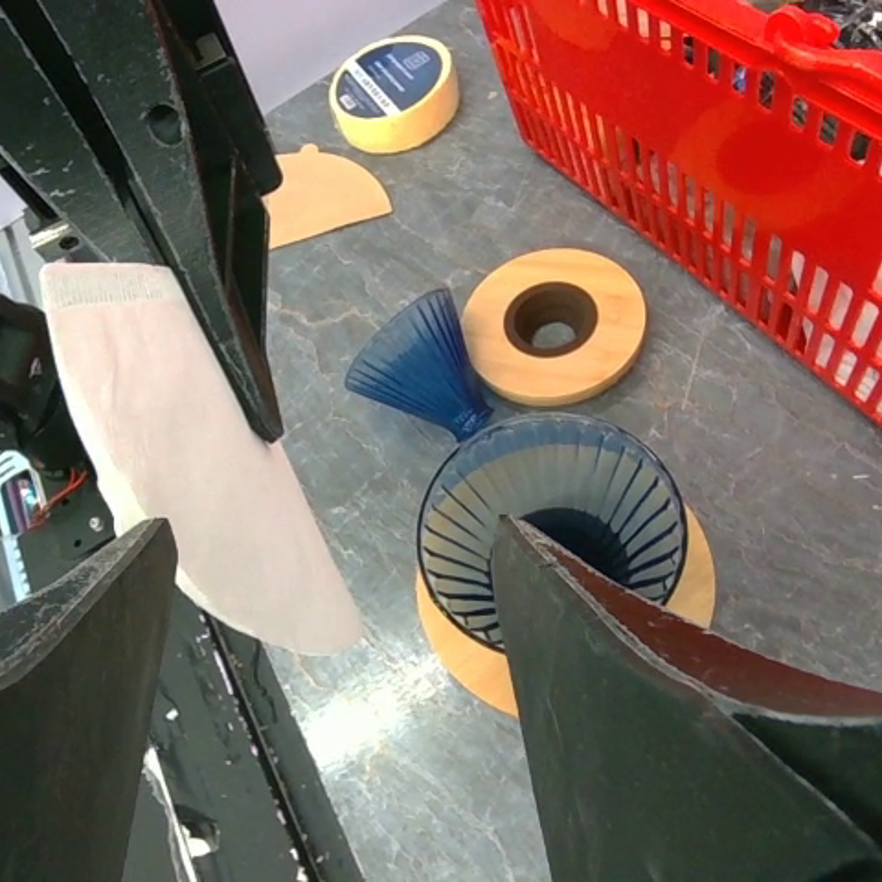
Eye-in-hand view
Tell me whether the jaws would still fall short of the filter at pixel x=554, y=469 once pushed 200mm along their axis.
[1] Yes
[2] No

2

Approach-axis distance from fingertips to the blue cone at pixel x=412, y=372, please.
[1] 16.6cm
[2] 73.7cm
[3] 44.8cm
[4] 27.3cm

4

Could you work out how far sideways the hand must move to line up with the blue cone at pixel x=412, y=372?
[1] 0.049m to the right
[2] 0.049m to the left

1

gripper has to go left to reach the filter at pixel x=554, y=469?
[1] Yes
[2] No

2

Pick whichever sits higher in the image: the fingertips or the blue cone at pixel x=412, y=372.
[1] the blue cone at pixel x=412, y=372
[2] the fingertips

1

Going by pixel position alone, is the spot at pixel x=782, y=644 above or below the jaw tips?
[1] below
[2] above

1

